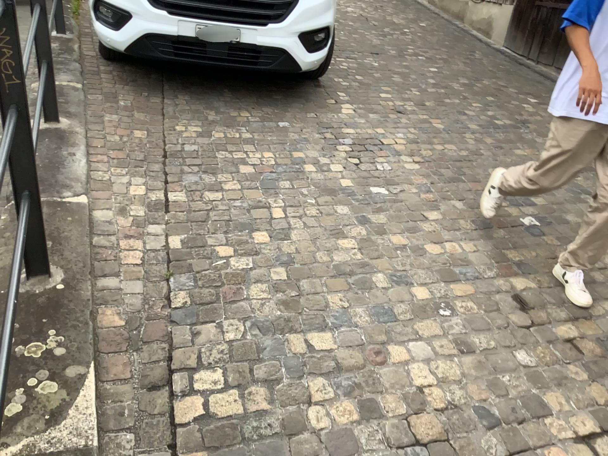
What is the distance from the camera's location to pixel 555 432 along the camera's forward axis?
163cm

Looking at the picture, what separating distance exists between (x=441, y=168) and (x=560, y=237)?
906 millimetres

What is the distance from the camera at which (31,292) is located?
69.3 inches

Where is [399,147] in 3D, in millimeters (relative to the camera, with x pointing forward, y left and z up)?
(3609, -716, 581)

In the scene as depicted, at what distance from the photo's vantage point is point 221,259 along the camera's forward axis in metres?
2.25

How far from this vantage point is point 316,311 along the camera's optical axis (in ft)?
6.62

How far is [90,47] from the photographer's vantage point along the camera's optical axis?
425 centimetres

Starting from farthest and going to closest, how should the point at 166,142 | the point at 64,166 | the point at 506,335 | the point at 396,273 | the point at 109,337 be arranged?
the point at 166,142 → the point at 64,166 → the point at 396,273 → the point at 506,335 → the point at 109,337

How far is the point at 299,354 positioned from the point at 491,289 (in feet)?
3.27

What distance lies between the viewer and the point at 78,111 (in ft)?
10.9

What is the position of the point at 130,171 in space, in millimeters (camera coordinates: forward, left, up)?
(2785, 931, 317)

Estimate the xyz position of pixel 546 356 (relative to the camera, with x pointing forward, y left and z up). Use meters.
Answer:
(1.94, -0.95, -0.49)

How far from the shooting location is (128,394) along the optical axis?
1.57 m

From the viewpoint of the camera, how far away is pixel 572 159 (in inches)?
85.1

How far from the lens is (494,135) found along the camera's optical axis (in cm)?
413

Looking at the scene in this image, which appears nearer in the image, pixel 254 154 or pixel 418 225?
pixel 418 225

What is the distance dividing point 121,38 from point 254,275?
2409 mm

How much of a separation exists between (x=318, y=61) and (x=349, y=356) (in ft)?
8.88

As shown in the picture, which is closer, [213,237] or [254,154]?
[213,237]

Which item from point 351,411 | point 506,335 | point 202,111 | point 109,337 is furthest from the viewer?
point 202,111

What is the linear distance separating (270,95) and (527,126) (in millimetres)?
2330

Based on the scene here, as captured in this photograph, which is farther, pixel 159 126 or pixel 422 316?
pixel 159 126

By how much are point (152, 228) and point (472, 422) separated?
5.20ft
